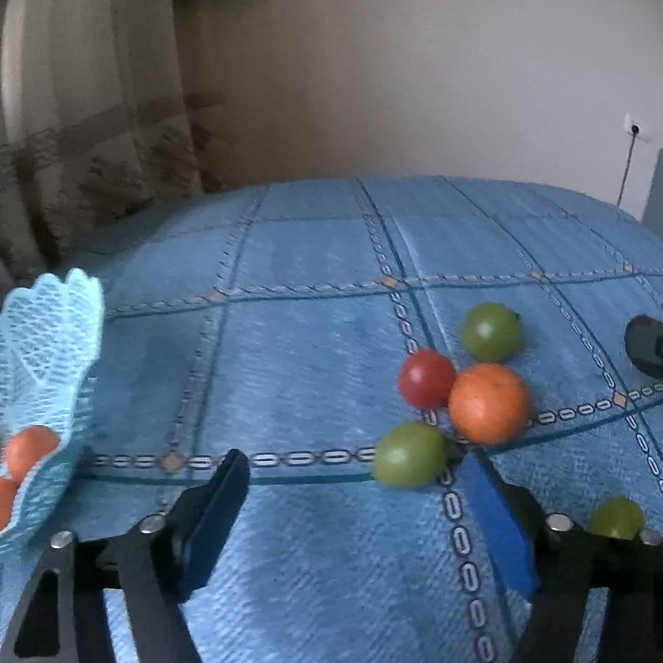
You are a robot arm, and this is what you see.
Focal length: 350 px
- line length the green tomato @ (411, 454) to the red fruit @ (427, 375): 4.2 cm
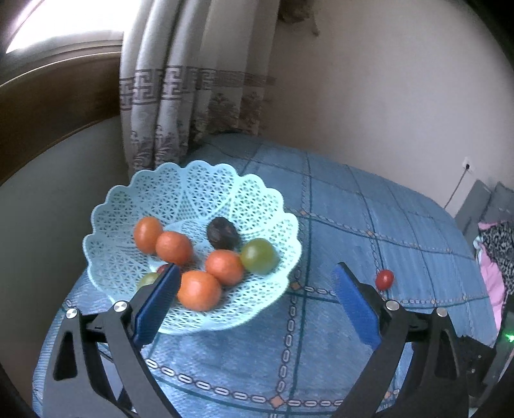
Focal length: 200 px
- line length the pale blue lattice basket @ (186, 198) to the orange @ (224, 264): 12.8 cm
